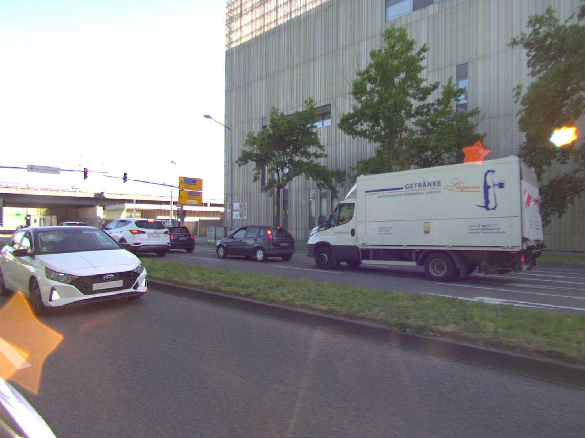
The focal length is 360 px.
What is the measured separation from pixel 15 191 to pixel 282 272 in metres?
65.8

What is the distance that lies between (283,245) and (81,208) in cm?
6838

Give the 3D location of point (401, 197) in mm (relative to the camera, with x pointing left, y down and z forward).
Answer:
(-2975, -565, 9882)

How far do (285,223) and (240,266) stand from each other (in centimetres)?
2320

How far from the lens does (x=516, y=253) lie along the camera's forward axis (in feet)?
26.2

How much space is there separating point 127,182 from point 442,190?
28856 millimetres

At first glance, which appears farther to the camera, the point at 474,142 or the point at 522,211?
the point at 474,142

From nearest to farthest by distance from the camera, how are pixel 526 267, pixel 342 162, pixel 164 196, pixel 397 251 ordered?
pixel 526 267 < pixel 397 251 < pixel 342 162 < pixel 164 196

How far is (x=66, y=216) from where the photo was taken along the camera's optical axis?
76.2m

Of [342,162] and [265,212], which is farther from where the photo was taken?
[265,212]

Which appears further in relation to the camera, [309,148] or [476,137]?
[309,148]

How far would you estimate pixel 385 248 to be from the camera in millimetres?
10141

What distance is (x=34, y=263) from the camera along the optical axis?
670 centimetres

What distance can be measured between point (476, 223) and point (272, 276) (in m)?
5.41

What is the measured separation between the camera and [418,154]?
1939cm

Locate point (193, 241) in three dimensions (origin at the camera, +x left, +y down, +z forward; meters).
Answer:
(5.35, 1.17, 19.86)

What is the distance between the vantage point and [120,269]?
25.0ft

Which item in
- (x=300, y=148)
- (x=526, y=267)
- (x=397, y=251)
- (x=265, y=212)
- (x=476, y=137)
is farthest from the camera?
(x=265, y=212)

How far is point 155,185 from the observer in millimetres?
33530

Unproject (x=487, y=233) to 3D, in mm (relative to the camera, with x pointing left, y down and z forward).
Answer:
(-4559, 340, 8416)

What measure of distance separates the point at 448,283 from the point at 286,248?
22.6ft

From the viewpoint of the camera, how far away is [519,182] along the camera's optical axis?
314 inches

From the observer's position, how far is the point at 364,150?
30.2 meters
